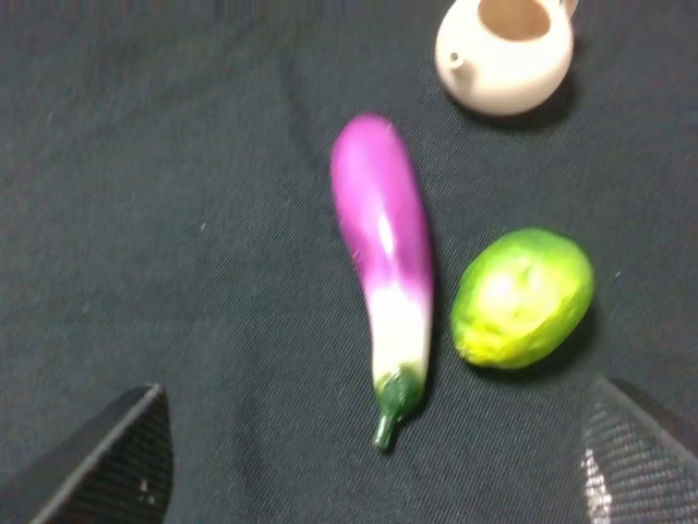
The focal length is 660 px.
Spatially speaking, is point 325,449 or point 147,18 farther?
point 147,18

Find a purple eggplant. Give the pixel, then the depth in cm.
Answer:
[384, 250], 36.2 cm

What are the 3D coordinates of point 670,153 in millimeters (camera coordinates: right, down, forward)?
(215, -70, 447)

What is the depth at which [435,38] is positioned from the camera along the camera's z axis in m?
0.48

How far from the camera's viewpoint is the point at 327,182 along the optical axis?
425mm

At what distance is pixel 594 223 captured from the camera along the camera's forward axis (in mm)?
419

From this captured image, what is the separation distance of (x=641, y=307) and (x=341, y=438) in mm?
193

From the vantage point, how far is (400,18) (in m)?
0.49

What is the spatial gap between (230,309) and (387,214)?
0.10 meters

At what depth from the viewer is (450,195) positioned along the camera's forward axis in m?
0.42

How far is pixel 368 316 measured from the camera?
1.264ft

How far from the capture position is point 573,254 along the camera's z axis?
34.8 centimetres

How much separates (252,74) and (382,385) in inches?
9.51

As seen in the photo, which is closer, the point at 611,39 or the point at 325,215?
the point at 325,215

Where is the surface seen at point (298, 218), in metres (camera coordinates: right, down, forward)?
(-0.031, -0.025, 0.412)

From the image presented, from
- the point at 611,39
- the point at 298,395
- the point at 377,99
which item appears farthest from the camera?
the point at 611,39

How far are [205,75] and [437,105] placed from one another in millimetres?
161

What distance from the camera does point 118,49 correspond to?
467mm
